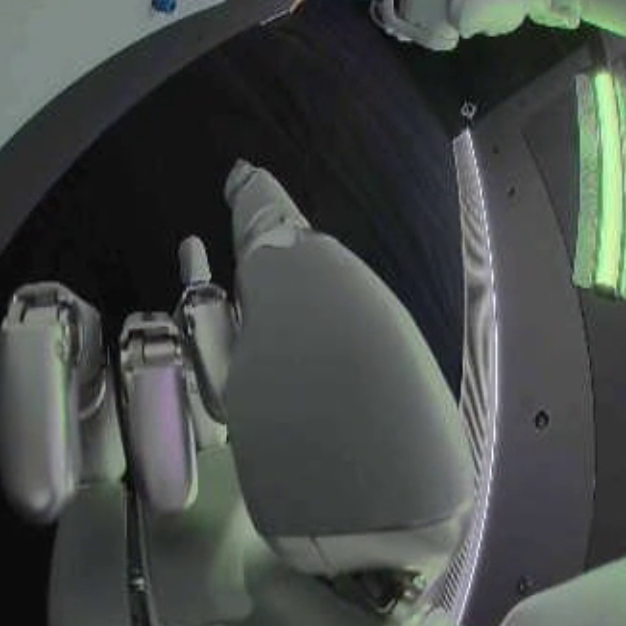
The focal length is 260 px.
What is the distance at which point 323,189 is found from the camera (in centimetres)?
98.5

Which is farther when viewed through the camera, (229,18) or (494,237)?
(494,237)

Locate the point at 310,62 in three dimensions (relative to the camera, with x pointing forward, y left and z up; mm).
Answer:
(1089, -25, 1021)

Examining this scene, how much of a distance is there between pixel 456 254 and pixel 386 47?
155.6 centimetres

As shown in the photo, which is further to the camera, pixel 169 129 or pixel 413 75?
pixel 413 75

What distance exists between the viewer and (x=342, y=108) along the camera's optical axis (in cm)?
116.8

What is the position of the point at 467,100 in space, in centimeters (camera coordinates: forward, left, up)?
(205.6, -163.5, 163.4)

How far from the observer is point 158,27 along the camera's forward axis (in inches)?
7.46

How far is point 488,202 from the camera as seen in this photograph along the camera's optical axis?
1859 millimetres

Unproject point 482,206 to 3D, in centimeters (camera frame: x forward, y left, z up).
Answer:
(190.0, -145.9, 67.5)

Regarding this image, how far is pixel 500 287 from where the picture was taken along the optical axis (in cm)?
160.3

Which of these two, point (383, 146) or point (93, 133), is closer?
point (93, 133)

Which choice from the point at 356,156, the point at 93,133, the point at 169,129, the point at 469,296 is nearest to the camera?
the point at 93,133

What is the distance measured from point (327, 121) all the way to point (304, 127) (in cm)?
16.4

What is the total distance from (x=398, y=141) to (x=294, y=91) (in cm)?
79.3

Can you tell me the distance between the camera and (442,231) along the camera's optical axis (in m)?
1.629

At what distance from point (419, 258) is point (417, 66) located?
1769 mm

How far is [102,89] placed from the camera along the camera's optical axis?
0.581ft

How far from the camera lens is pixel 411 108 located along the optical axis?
1.754 meters

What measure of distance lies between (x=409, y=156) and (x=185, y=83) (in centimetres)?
137.5

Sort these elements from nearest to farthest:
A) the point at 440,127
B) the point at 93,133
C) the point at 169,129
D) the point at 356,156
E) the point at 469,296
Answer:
the point at 93,133 → the point at 169,129 → the point at 356,156 → the point at 469,296 → the point at 440,127

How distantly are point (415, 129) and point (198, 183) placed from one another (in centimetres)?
170.6

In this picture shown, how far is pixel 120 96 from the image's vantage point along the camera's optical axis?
215mm
